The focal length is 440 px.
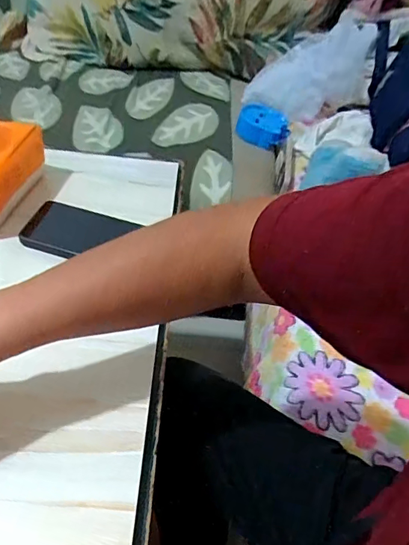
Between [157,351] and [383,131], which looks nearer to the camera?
[157,351]

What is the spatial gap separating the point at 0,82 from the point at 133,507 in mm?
1143

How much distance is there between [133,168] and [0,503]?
476 mm

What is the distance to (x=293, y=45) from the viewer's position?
4.007 ft

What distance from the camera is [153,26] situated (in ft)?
3.974

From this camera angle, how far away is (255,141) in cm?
107.7

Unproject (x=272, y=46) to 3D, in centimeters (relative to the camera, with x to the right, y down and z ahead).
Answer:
(13.7, -48.8, 121.8)

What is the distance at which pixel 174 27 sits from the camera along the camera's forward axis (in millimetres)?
1195

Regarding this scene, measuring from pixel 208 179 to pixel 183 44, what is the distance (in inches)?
16.93

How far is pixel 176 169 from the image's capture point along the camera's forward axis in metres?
0.656

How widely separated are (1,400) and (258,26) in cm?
108.8

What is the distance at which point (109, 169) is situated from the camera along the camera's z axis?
2.093 feet

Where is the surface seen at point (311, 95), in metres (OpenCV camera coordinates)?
(0.222, -0.365, 1.163)

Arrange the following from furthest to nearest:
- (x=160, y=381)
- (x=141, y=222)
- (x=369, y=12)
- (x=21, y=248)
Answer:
1. (x=369, y=12)
2. (x=141, y=222)
3. (x=21, y=248)
4. (x=160, y=381)

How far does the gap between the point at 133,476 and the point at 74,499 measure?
0.162ft

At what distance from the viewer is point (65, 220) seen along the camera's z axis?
0.550 m

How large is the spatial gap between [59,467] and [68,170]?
0.425 metres

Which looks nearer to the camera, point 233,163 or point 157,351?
point 157,351

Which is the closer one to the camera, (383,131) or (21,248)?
(21,248)

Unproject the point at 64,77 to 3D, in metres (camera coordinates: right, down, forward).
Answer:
(-0.348, -0.442, 1.172)

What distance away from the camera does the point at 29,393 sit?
1.168 feet

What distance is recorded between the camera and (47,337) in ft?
0.968

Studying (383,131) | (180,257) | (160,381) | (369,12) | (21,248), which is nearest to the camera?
(180,257)
